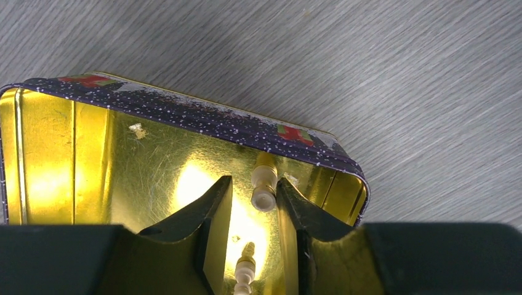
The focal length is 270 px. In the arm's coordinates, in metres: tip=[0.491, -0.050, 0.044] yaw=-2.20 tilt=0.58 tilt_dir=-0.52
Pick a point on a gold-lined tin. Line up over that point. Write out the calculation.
Gold-lined tin: pixel (74, 153)
Spot straight below the gripper: (252, 182)
Offset right in the picture: about -0.101 m
Offset up in the picture: about 0.015 m
Picture right, in the arm's axes = (cos(yaw), sin(yaw)) = (cos(-2.20), sin(-2.20)) = (-0.589, -0.808)
Picture up, in the arm's axes = (-sin(yaw), cos(yaw)) = (0.808, -0.589)
Move = offset right * picture right + offset up * picture up = -0.101 * (-0.589, -0.808) + 0.015 * (0.808, -0.589) = (0.072, 0.073) m
Target = tip + move = (0.491, -0.050) + (0.072, 0.073) = (0.563, 0.023) m
Length of the move = sqrt(0.072^2 + 0.073^2) = 0.103 m
Lined up before moving (within 0.02 m)? 0.103 >= 0.02, so no
